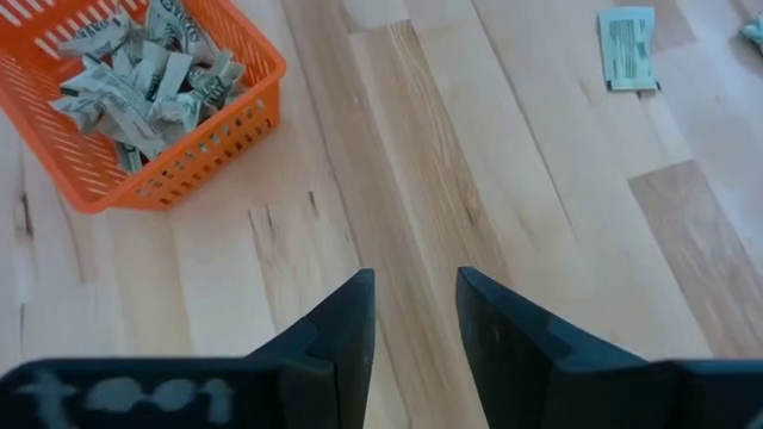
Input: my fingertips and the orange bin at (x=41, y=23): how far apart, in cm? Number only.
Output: 27.3
